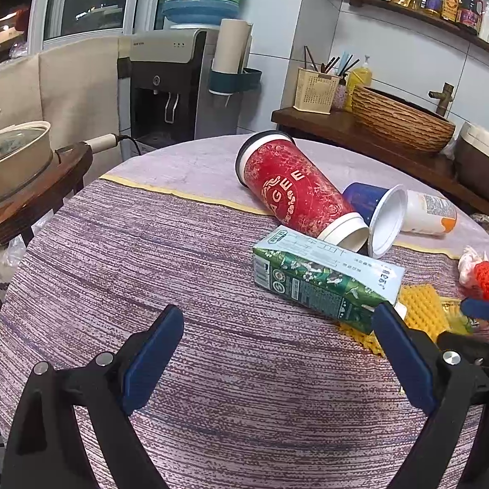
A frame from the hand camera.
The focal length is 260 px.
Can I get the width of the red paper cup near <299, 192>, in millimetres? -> 68 millimetres
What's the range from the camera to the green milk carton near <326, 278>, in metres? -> 0.184 metres
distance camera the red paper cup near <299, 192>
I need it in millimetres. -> 254 millimetres
